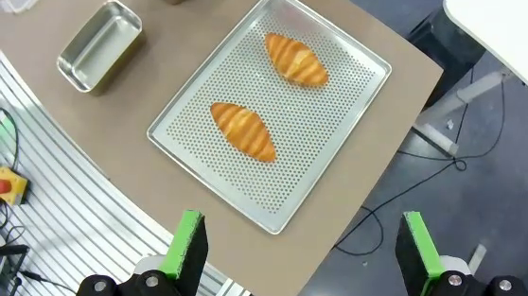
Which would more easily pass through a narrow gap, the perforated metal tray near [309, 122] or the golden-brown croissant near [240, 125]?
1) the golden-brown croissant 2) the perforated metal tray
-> 1
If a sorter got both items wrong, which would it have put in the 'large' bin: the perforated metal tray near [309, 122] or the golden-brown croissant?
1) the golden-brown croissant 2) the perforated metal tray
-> 1
